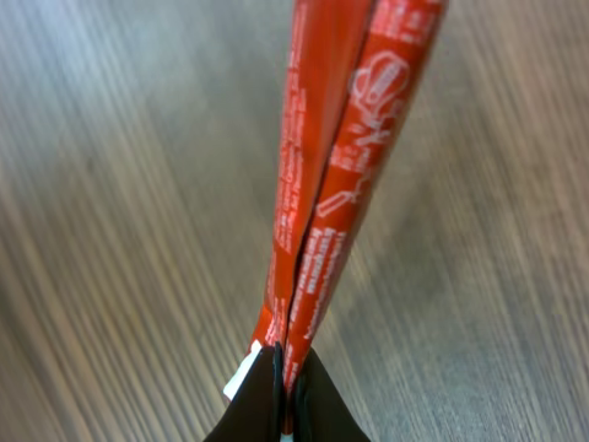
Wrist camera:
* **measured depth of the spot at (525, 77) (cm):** 13.1
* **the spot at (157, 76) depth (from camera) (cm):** 16.8
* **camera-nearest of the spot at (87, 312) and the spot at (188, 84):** spot at (188, 84)
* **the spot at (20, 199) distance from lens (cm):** 20.3
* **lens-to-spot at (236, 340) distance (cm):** 18.3
